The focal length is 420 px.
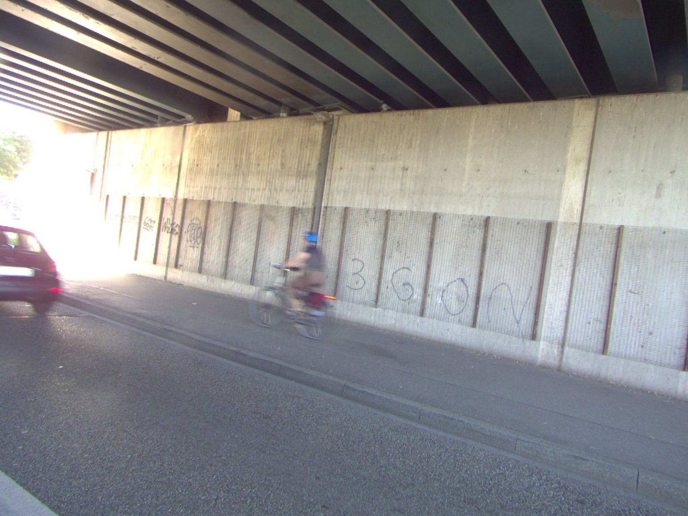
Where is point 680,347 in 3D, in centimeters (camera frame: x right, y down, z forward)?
(500, 128, 606)

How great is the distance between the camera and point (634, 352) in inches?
251

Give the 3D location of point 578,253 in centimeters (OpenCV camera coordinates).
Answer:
(395, -7, 696)

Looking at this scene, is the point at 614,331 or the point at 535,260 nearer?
the point at 614,331

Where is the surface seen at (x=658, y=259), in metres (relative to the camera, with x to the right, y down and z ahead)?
(4.82, 0.02, 6.29)

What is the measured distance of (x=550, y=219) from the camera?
23.6ft

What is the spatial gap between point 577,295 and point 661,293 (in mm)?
1158

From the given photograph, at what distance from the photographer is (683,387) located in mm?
5997

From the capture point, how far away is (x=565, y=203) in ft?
23.3

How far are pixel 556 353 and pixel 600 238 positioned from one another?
6.48 ft

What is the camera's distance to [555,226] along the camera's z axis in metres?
7.14

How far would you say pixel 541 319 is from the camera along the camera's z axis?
7141 mm

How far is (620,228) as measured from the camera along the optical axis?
6606 millimetres

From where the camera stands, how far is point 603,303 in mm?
6639

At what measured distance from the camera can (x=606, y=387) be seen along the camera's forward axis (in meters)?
6.27

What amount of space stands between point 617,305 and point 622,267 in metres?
0.59

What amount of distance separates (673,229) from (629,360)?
2.03m

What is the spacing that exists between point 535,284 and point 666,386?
235 cm

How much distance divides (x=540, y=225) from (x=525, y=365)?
2349mm

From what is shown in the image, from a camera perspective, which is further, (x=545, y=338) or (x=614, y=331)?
(x=545, y=338)

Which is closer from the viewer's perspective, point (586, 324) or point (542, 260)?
point (586, 324)
